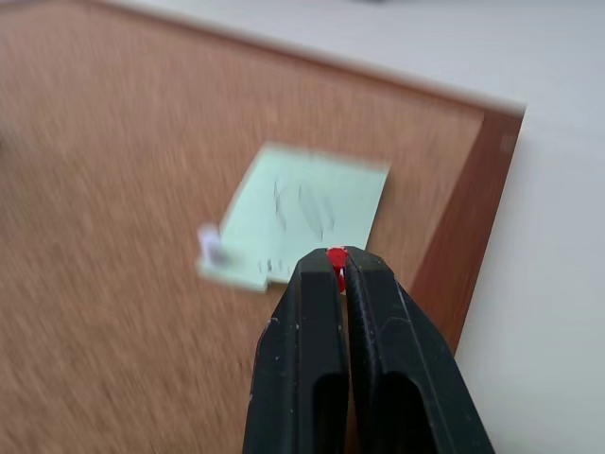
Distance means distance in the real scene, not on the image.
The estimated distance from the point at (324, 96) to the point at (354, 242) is 0.107 m.
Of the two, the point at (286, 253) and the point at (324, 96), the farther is the point at (324, 96).
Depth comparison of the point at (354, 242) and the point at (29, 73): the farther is the point at (29, 73).
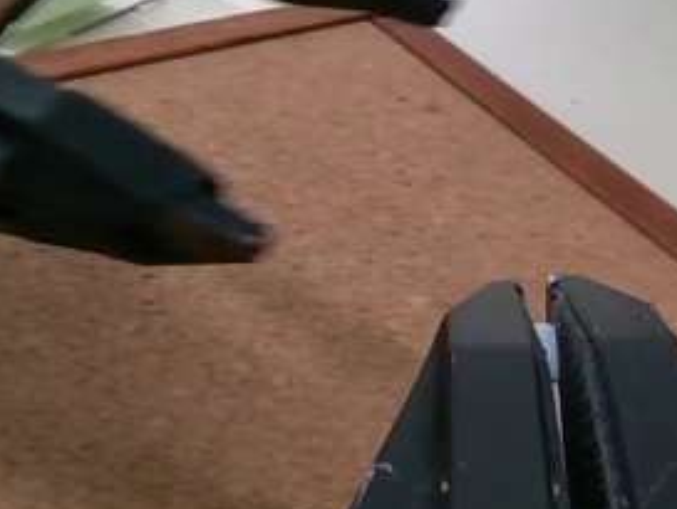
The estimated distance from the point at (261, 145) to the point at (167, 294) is 0.074 m.
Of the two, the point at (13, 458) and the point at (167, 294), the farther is the point at (167, 294).
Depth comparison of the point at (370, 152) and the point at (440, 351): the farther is the point at (370, 152).
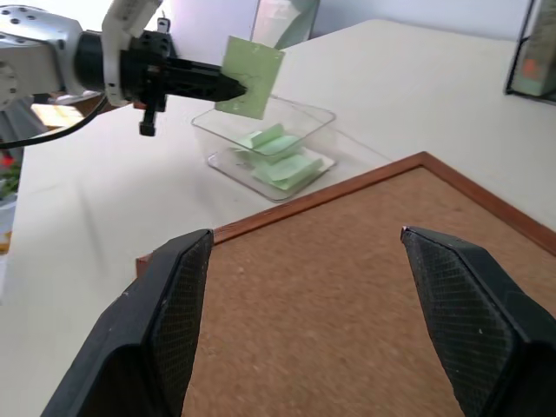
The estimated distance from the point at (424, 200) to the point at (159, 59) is 0.255 m.
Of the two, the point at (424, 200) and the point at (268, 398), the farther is the point at (424, 200).
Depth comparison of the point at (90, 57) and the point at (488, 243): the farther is the point at (90, 57).
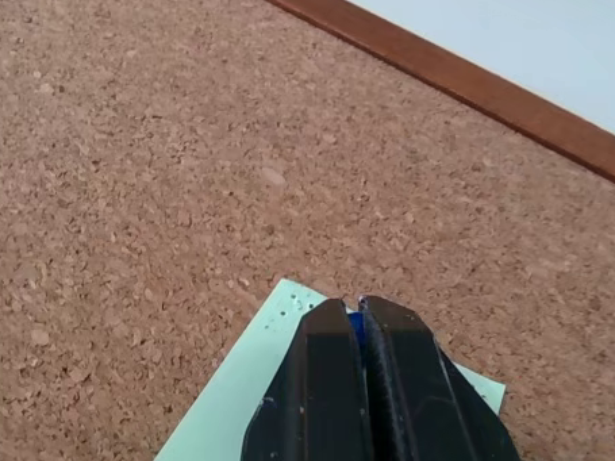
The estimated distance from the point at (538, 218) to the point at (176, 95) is 0.099 m.
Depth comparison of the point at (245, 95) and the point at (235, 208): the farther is the point at (245, 95).
